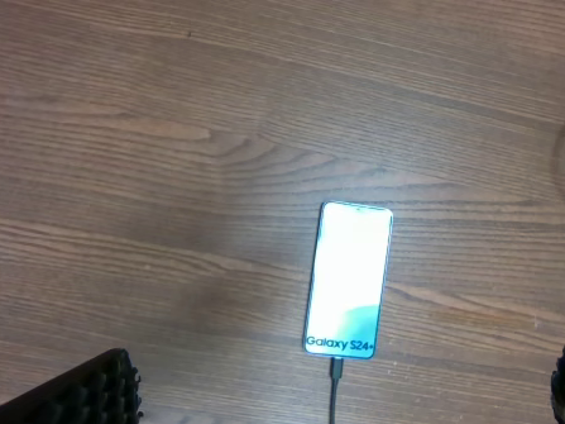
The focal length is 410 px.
Whats the length of the phone @ (x=350, y=263)
Report lengths in mm. A rough figure will do. Don't use digits.

One hundred fifty-six millimetres.

The phone @ (x=350, y=263) width? Report lengths in mm. A rough figure will do. Don't use digits.

Seventy-four millimetres.

